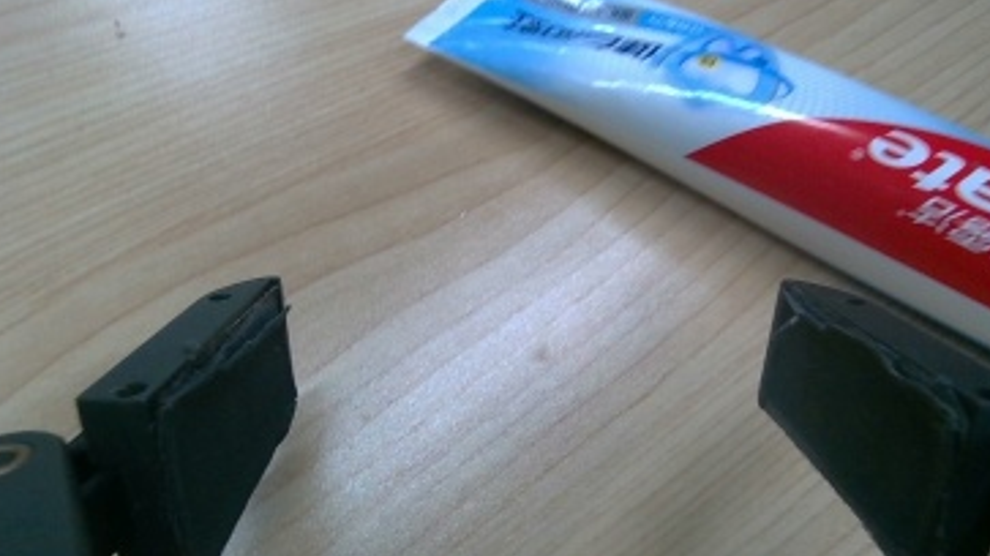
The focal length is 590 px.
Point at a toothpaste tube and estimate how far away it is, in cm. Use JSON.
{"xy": [863, 175], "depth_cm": 12.4}
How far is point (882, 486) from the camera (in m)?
0.073
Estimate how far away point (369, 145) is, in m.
0.147
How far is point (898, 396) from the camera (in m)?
0.069
